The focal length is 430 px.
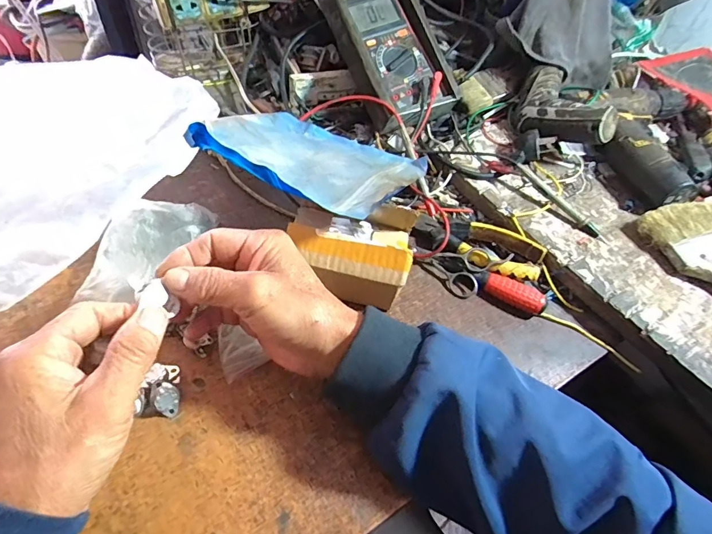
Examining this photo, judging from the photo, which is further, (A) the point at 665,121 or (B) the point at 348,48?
(A) the point at 665,121

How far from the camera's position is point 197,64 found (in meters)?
0.592

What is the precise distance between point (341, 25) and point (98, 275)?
402 millimetres

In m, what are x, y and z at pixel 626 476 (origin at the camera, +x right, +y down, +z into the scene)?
(0.171, 0.132, 0.275)

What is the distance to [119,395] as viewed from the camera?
23.5 cm

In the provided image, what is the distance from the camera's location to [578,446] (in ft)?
0.925

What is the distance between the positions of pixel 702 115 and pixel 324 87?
61.3 centimetres

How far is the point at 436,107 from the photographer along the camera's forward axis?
538 mm

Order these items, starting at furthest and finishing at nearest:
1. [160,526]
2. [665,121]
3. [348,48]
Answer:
[665,121]
[348,48]
[160,526]

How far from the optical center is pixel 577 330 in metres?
0.424

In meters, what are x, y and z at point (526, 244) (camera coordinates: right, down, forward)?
(0.177, -0.024, 0.444)

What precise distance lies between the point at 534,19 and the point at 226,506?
672 millimetres

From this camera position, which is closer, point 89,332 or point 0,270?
point 89,332

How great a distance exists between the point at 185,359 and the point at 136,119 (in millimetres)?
251

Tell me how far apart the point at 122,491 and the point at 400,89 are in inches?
19.32

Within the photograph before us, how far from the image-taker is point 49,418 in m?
0.218

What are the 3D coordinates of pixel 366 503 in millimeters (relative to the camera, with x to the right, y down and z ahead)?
(8, 167, 308)

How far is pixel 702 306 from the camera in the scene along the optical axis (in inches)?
16.30

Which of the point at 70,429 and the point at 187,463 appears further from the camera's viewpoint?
the point at 187,463

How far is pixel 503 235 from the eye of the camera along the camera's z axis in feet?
1.477

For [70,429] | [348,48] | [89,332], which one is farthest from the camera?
[348,48]

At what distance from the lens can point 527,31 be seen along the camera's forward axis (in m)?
0.585

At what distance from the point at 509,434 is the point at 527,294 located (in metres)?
0.168
